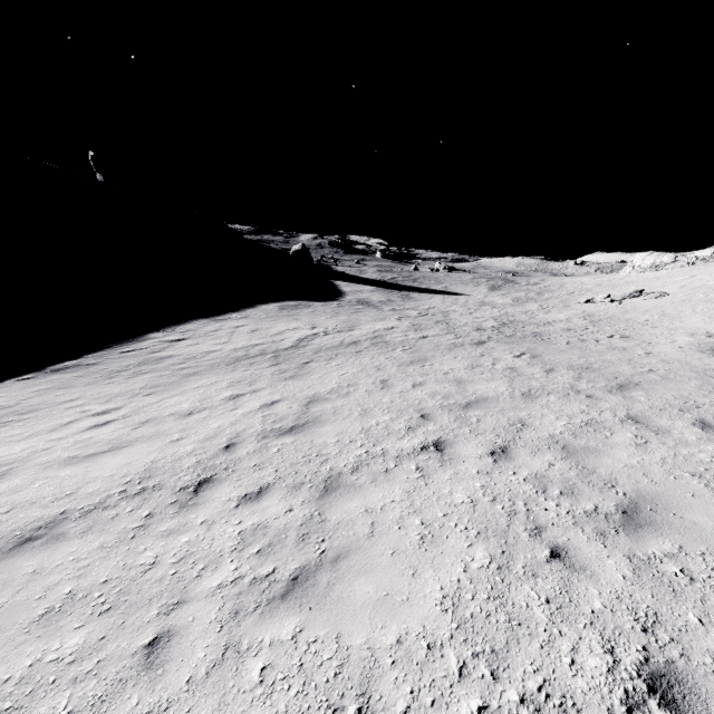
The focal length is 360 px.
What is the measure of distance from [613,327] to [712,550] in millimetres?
18205

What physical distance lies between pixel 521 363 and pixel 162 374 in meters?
12.6

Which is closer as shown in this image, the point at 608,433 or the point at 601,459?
the point at 601,459

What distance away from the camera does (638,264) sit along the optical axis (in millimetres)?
43781

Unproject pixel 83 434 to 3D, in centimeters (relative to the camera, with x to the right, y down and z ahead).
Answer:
(-649, 184, 845)

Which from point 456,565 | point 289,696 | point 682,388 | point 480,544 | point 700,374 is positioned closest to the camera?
point 289,696

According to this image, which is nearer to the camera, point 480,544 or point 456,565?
point 456,565

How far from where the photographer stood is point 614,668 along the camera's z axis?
110 inches

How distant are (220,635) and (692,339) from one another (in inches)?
758

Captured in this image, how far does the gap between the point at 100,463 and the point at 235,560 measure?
4459mm

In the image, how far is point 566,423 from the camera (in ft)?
23.7

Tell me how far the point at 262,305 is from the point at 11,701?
1085 inches

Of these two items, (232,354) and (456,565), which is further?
(232,354)

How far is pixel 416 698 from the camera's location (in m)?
2.70

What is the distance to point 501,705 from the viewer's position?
2.62m

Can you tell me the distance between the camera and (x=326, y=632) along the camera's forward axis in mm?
3301

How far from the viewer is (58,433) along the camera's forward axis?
8.62 metres

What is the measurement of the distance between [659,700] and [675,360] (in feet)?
40.3

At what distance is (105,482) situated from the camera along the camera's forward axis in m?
6.30

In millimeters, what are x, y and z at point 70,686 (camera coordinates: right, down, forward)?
(-2423, 2792, 3023)

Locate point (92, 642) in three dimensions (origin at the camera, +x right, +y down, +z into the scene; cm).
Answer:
(-253, 272, 341)

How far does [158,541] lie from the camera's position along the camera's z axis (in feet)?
15.6

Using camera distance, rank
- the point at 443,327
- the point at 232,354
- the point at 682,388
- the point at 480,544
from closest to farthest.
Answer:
the point at 480,544 < the point at 682,388 < the point at 232,354 < the point at 443,327
